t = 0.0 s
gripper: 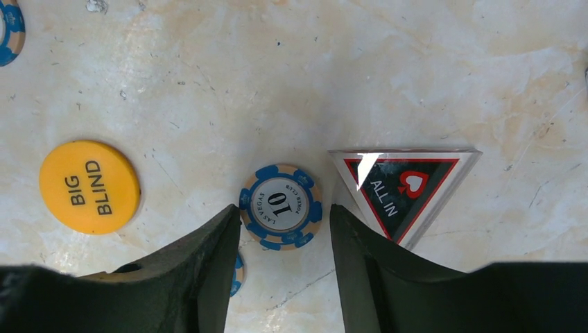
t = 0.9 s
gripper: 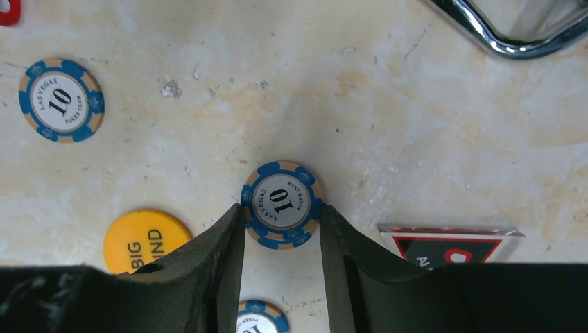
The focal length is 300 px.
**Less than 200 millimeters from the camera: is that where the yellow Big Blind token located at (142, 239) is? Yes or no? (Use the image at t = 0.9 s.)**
yes

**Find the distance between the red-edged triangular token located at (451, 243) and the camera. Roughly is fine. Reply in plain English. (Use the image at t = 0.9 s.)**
Roughly 151 millimeters from the viewpoint.

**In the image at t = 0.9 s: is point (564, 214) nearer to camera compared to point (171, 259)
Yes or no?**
no

